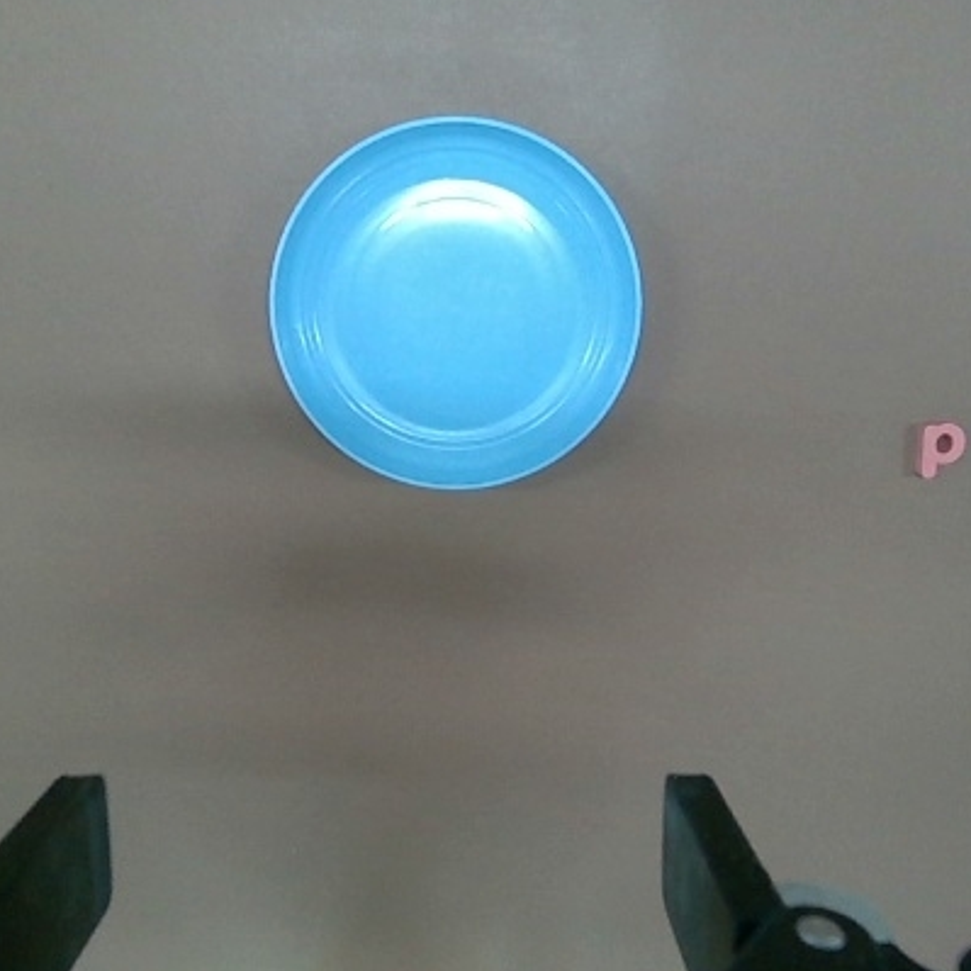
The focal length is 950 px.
the blue plate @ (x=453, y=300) forward separation from the gripper tips along the tool axis: 366 millimeters.
L/R of the blue plate w.r.t. gripper: Right.
gripper-frame up/down to the blue plate: 107 millimeters up.
